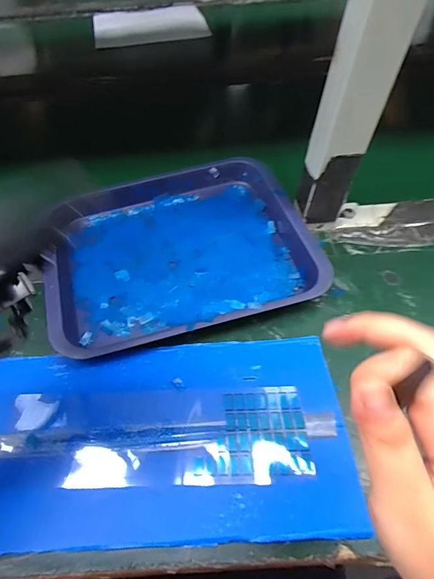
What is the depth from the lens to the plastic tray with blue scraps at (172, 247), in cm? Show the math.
Edges: (47, 336), (329, 260)
Physical size across the line of sight ~ 32.8 cm
Size in the image = sqrt((329 - 47)**2 + (336 - 260)**2) = 292 px
Focal length ~ 380 px
Depth = focal length * physical size / size in the image = 380 * 32.8 / 292 = 42.7 cm
